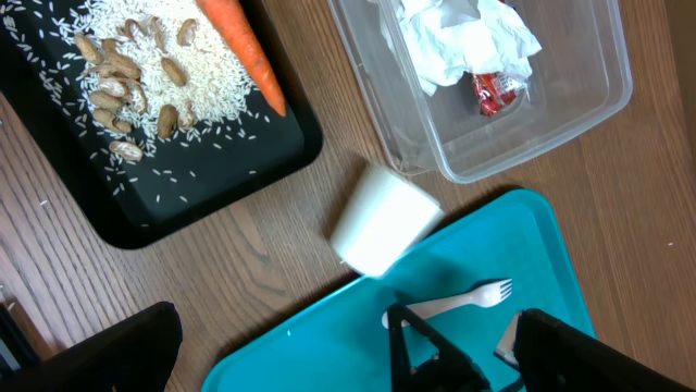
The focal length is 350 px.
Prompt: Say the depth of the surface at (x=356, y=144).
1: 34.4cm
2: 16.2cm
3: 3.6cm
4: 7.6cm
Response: 1

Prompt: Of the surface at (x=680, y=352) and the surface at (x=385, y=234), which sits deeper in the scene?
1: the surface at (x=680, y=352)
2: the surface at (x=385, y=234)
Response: 1

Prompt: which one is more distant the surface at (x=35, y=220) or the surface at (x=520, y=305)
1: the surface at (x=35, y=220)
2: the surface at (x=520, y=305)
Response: 2

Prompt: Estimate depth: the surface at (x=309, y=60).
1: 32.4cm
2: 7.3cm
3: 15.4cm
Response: 1

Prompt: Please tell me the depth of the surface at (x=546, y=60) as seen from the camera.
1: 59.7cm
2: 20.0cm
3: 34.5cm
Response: 3

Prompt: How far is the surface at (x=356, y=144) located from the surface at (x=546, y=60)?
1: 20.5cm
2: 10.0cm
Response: 1

